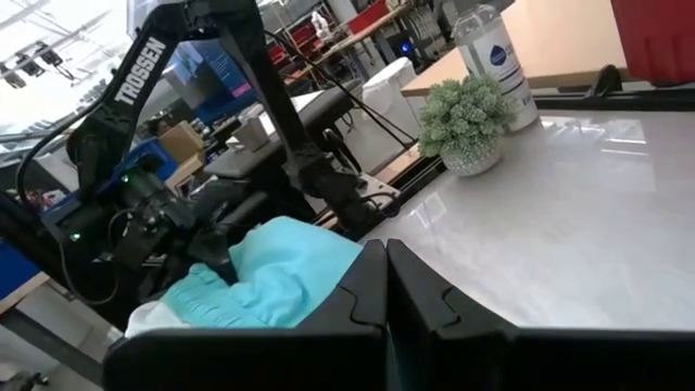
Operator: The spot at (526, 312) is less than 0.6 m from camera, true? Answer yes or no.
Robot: yes
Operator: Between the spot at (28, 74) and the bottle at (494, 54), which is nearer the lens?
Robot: the bottle at (494, 54)
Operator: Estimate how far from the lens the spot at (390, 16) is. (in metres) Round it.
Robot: around 3.51 m
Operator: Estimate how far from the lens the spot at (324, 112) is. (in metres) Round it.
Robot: around 1.20 m
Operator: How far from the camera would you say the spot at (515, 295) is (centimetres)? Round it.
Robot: around 35 cm
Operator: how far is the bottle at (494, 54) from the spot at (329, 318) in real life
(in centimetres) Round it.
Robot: around 54 cm
